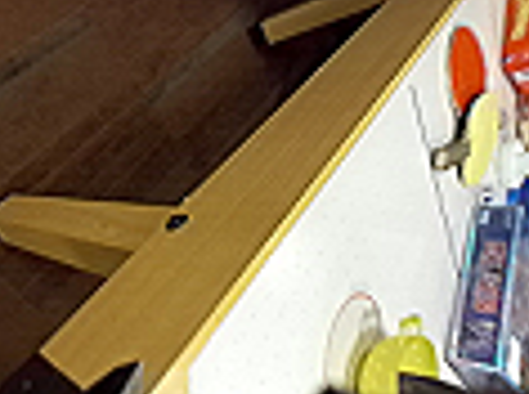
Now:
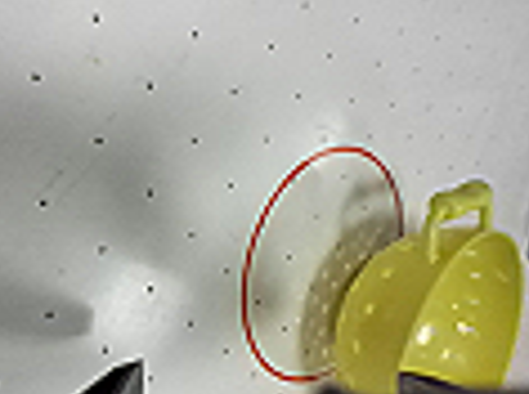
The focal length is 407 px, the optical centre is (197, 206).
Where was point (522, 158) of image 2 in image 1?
[435, 299]
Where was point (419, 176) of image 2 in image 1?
[390, 305]
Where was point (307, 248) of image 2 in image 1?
[346, 339]
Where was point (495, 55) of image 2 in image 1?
[418, 249]
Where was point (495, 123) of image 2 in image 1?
[420, 281]
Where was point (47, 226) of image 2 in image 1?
[280, 322]
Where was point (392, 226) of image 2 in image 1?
[377, 332]
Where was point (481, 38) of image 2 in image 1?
[412, 242]
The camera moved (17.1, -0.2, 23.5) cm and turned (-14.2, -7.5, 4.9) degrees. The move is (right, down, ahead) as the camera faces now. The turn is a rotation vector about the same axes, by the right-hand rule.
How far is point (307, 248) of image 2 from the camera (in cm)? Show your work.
In image 1: (346, 339)
Lens distortion: small
Corrected for the turn = (346, 339) rotated by (14.2, 7.5, -4.9) degrees = (408, 223)
Parallax in x = 408 - 307 = 101 px
Pixels from centre = 408 - 197 = 211 px
Depth = (focal length * move right - pixels from centre * move ahead) / parallax = (407 * 17.1 - 211 * 23.5) / 101 = (6959.7 - 4958.5) / 101 = 2001.2 / 101 = 19.8 cm
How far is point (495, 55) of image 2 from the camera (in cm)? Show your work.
In image 1: (418, 249)
Lens distortion: small
Corrected for the turn = (418, 249) rotated by (14.2, 7.5, -4.9) degrees = (495, 123)
Parallax in y = 123 - 55 = 68 px
Pixels from centre = 123 - 206 = -83 px
Depth = (focal length * move down - pixels from centre * move ahead) / parallax = (407 * (-0.2) - (-83) * 23.5) / 68 = (-81.4 - (-1950.5)) / 68 = 1869.1 / 68 = 27.5 cm
